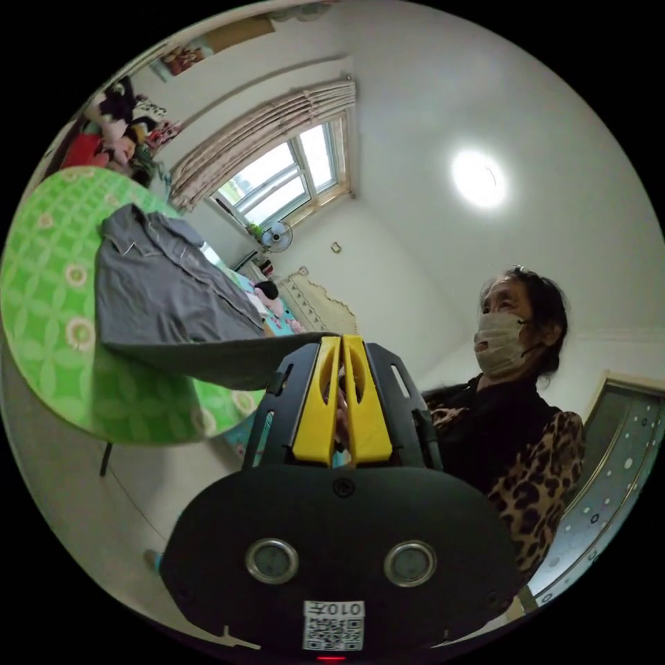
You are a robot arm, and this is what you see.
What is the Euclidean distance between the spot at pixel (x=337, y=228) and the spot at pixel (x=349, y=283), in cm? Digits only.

126.2

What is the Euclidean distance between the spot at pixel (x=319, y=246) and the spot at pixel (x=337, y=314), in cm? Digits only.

149.6

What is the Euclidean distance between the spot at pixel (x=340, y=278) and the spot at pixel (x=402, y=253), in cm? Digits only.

136.6

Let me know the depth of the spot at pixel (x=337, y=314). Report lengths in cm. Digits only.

354.9

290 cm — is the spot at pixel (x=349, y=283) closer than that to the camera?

no

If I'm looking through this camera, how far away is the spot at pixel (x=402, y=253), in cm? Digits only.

355.4

